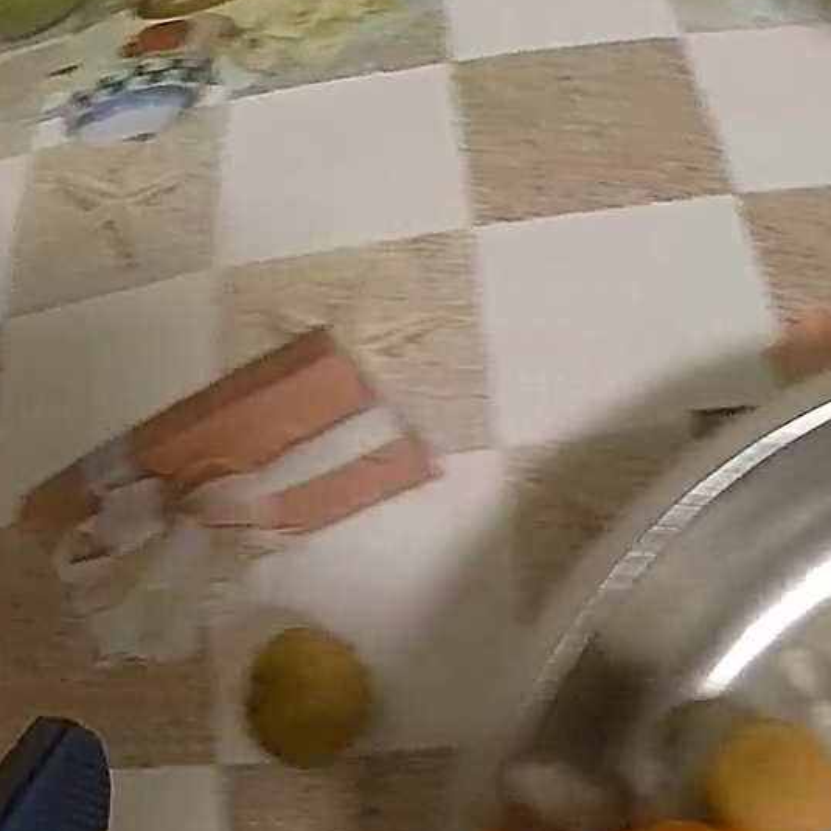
Moving the brownish fruit located at 311,693 only sideways to close the gap with the yellowish fruit located at 774,786, does it go right or left?
(a) right
(b) left
(a) right
Suppose the brownish fruit located at 311,693 was accidentally set down in the yellowish fruit located at 774,786's spot. To return it, should it go left or right in this view?
(a) right
(b) left
(b) left
